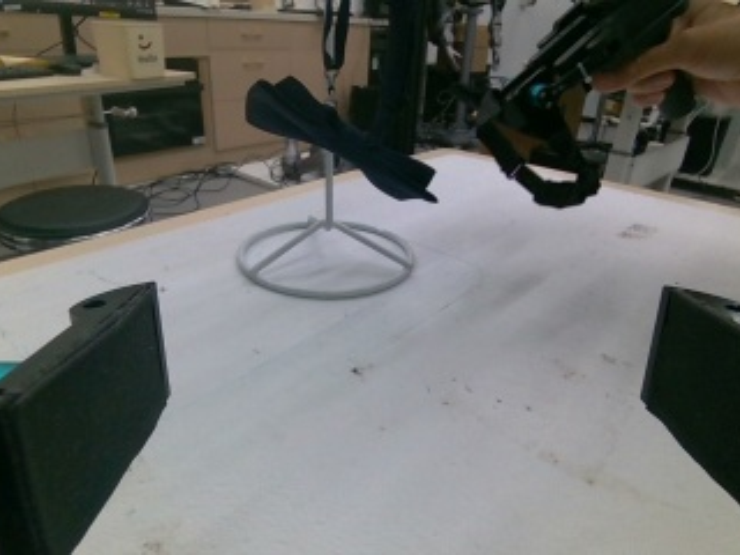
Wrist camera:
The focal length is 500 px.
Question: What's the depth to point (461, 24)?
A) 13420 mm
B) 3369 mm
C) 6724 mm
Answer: B

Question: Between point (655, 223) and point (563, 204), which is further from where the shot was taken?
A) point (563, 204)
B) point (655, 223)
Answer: B

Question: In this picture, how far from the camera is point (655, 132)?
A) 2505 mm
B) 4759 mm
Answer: A

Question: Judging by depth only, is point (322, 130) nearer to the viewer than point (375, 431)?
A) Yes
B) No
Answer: B

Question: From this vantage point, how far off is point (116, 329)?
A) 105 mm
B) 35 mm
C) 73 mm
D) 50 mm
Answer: C

